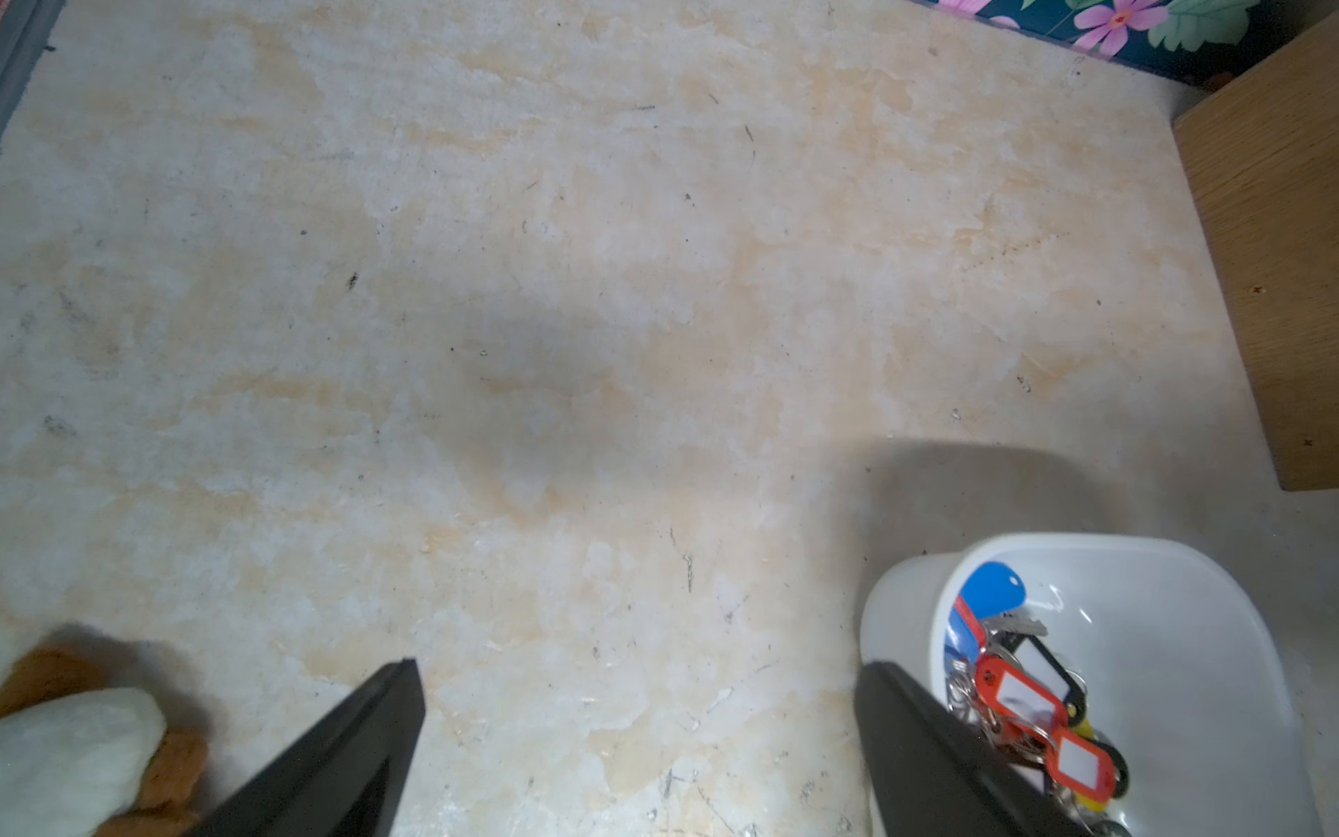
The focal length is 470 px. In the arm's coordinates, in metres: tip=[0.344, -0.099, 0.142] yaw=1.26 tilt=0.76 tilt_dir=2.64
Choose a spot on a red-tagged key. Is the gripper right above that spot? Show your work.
Red-tagged key: pixel (1081, 768)
Spot straight below the gripper: (606, 615)
Offset right in the image ≈ 0.209 m
Offset up in the image ≈ -0.060 m
Image right, in the arm's axes = (cos(yaw), sin(yaw)) = (cos(1.26), sin(1.26)) = (0.306, 0.952)
Image up, in the arm's axes = (-sin(yaw), cos(yaw)) = (-0.952, 0.306)
Move = offset right * image right + offset up * image up = 0.209 * (0.306, 0.952) + (-0.060) * (-0.952, 0.306) = (0.121, 0.181) m
New position = tip + move = (0.344, -0.099) + (0.121, 0.181) = (0.465, 0.082) m
Distance to move = sqrt(0.121^2 + 0.181^2) = 0.218 m
Lined up (within 0.02 m)? 0.218 >= 0.02, so no
